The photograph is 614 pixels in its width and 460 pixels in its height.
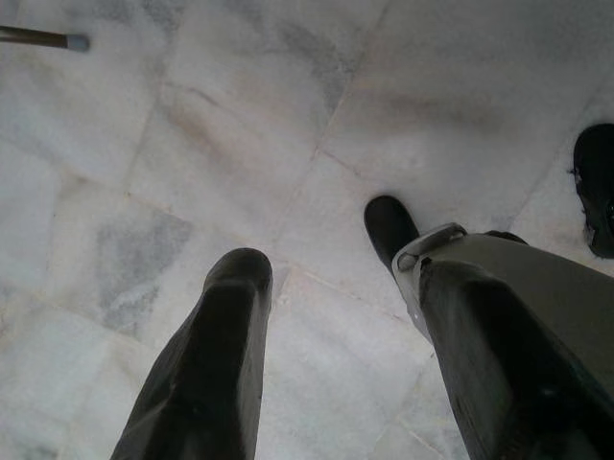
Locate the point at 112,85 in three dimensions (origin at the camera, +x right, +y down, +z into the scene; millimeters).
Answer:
(-335, -237, 648)

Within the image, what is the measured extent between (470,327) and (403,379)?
643 mm

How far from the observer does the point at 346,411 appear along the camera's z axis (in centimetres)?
67.5

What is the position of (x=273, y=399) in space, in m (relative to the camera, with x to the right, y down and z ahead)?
(-0.066, 0.311, 0.687)

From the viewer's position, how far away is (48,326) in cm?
73.8

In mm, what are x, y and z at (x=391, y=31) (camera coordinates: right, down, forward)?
(121, -292, 575)

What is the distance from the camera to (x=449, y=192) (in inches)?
23.66

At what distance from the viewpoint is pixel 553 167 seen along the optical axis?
575mm

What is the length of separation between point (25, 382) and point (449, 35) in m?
1.01

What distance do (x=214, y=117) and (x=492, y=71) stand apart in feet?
1.43

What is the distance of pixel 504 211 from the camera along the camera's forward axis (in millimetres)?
595

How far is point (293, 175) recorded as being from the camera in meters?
0.63

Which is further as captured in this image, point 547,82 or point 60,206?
point 60,206

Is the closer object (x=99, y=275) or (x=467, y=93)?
(x=467, y=93)

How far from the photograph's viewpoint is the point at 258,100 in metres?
0.62

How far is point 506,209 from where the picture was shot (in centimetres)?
59.4

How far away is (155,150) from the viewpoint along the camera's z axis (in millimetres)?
654

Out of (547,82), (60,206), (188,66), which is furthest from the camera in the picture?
(60,206)

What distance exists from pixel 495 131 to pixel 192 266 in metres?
0.54

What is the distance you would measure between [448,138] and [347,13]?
24.3cm

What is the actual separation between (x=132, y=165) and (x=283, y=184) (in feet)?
0.88

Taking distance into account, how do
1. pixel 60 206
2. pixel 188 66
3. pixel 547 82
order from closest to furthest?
pixel 547 82, pixel 188 66, pixel 60 206

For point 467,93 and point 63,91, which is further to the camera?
point 63,91
